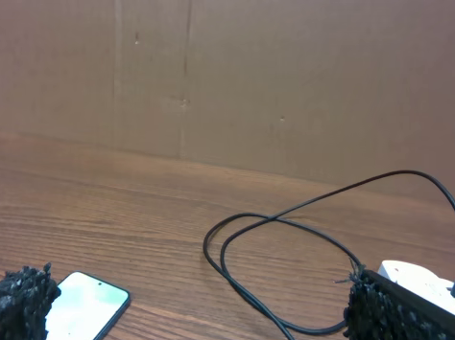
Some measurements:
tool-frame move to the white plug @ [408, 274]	227 mm to the right, then 177 mm down, then 195 mm forward
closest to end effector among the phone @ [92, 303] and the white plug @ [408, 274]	phone
